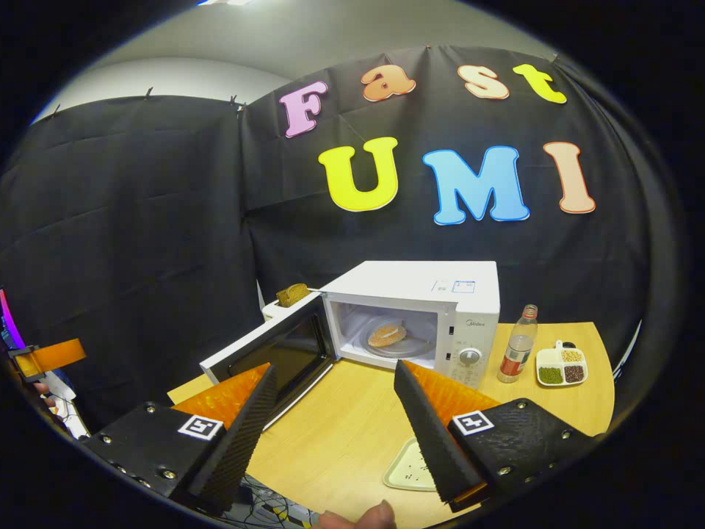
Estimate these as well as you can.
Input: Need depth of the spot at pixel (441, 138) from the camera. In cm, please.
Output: 66.1 cm.
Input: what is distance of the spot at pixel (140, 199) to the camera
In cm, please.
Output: Depth: 71.9 cm.
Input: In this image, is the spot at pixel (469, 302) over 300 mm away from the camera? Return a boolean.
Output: true
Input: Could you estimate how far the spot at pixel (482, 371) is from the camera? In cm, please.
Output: 37.4 cm or so.
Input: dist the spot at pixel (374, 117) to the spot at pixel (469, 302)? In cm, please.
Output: Somewhere around 81.3 cm.
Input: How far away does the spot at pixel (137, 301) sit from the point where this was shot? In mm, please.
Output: Depth: 798 mm.
